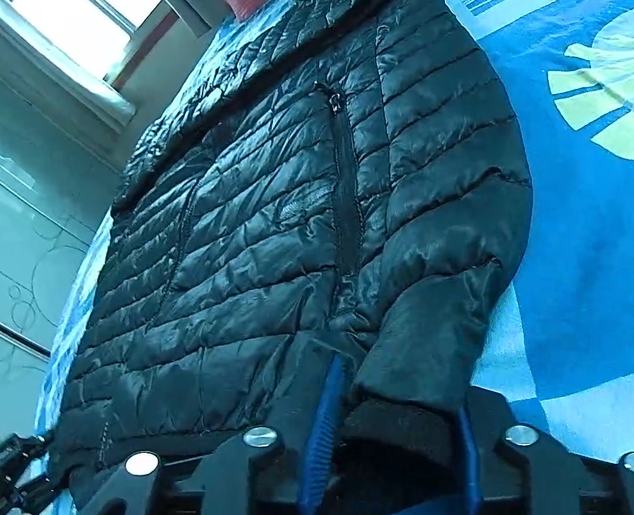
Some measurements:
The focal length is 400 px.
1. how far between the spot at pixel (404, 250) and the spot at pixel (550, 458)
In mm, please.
It's about 90mm.
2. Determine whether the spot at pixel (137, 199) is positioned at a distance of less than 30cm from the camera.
no
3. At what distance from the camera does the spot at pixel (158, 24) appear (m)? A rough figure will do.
Looks like 1.75m.
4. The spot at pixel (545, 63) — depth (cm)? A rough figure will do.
About 16cm.
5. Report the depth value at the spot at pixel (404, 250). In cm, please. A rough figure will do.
Depth: 14cm.
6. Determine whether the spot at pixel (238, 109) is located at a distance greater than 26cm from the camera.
yes
